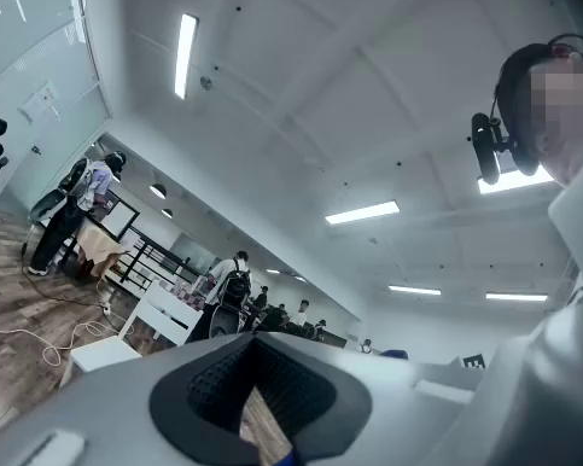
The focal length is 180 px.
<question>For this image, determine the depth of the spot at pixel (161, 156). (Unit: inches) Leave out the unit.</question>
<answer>107.1</answer>
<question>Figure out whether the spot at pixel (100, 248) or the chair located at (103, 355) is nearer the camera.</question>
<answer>chair located at (103, 355)</answer>
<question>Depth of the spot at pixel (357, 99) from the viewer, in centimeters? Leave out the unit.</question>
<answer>222.7</answer>
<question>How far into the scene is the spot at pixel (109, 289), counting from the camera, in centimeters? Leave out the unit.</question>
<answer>175.5</answer>
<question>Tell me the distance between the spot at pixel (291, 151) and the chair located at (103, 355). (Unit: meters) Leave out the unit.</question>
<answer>3.765</answer>
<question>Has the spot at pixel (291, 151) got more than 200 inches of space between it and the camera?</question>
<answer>No.</answer>
